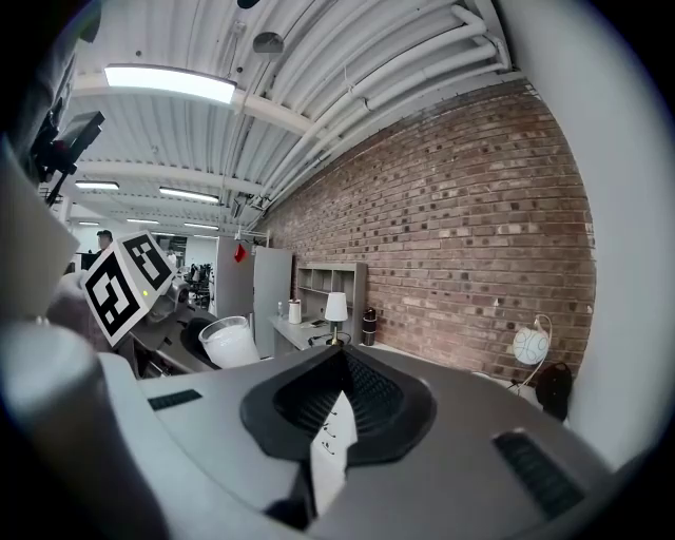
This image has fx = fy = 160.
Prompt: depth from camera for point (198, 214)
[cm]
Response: 389.1 cm

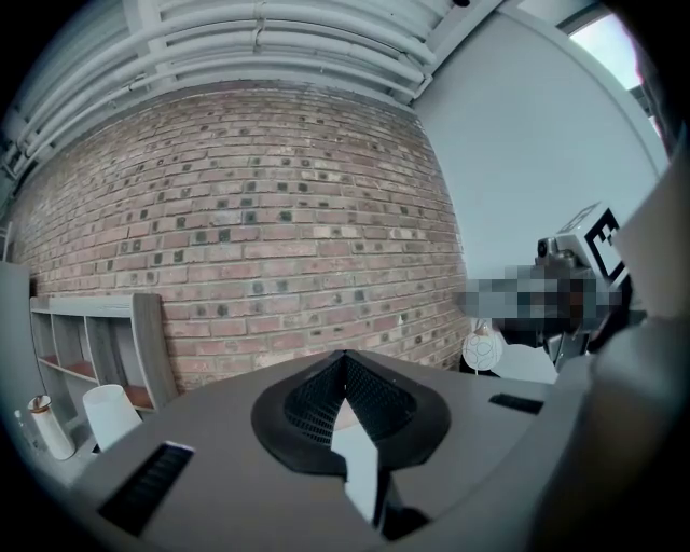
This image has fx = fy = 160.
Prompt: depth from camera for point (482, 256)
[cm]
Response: 72.4 cm

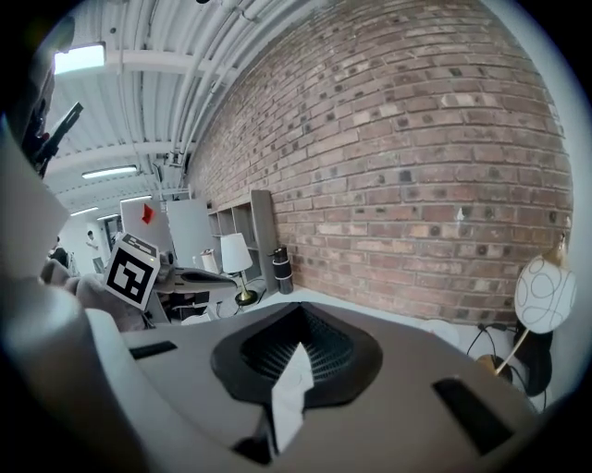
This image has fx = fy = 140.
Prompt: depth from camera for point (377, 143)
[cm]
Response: 38.9 cm

